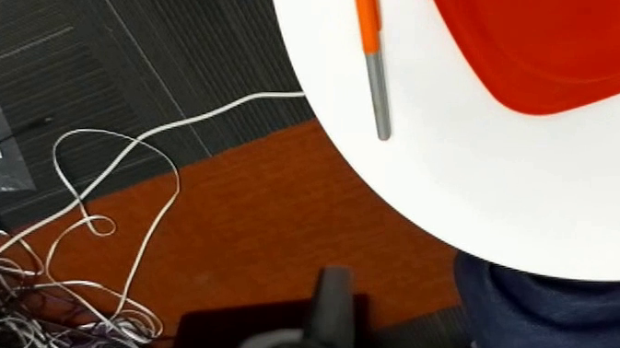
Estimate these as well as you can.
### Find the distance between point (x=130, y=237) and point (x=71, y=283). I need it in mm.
206 mm

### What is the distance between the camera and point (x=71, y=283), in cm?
162 cm

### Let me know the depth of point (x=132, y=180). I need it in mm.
1450 mm

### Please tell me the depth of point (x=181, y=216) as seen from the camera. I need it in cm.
150 cm

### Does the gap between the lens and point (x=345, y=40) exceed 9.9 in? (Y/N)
Y

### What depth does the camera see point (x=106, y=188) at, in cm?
146 cm

